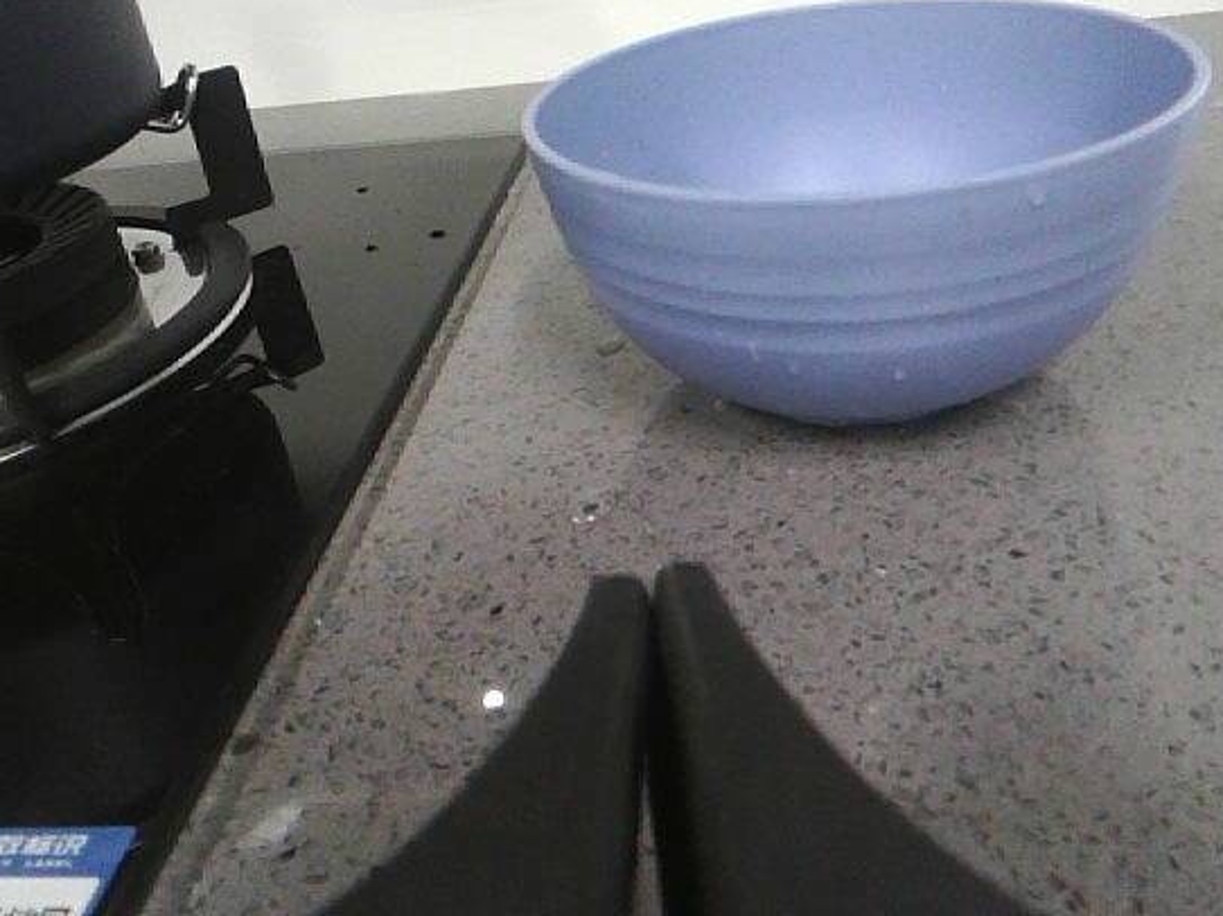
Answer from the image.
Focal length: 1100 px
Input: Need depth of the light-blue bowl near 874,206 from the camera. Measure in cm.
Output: That's 18.8 centimetres.
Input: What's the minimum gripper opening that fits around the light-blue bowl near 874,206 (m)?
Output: It measures about 0.122 metres.
